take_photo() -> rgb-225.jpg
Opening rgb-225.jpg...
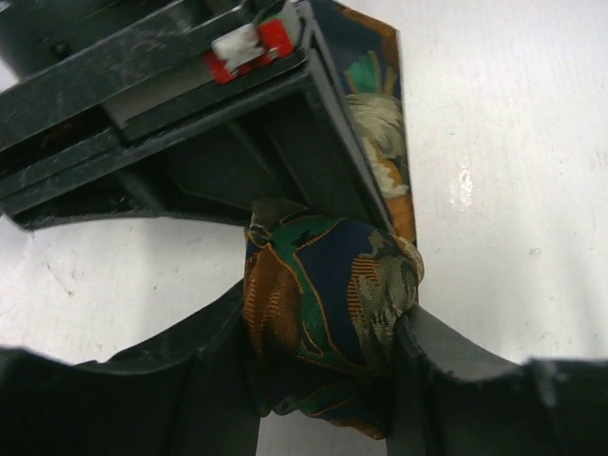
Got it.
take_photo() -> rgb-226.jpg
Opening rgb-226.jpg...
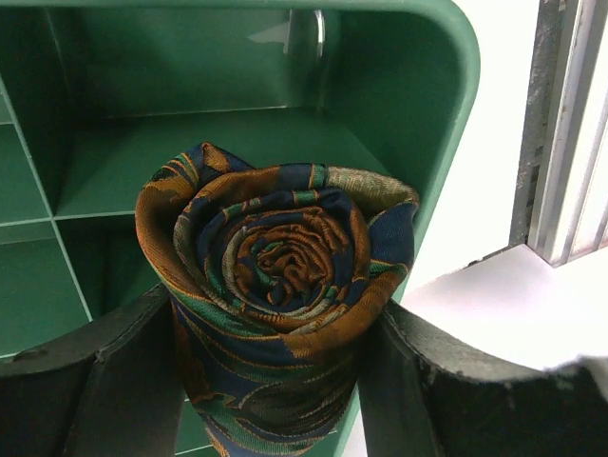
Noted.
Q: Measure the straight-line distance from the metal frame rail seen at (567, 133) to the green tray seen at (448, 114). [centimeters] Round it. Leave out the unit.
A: 19
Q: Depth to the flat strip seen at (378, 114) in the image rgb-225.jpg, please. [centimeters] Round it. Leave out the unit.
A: 18
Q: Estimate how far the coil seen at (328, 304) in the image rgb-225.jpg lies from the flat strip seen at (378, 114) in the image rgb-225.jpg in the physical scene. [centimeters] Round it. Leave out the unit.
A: 11
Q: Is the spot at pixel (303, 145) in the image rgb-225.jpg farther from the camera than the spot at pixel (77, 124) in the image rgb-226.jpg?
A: no
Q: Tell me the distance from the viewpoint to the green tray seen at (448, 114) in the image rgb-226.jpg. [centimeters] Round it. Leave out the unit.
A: 12
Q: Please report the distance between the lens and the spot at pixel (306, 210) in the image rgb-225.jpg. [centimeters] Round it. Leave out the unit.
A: 13
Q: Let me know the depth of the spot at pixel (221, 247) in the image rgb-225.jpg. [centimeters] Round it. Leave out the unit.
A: 18
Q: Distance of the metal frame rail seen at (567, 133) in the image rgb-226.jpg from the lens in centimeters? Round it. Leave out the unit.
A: 26
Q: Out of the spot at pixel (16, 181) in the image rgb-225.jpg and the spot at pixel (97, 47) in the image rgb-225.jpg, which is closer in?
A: spot at pixel (97, 47) in the image rgb-225.jpg
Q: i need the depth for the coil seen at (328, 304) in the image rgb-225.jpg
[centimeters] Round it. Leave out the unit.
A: 10
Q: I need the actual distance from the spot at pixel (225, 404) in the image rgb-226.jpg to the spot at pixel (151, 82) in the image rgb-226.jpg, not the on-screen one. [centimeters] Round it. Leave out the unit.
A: 13
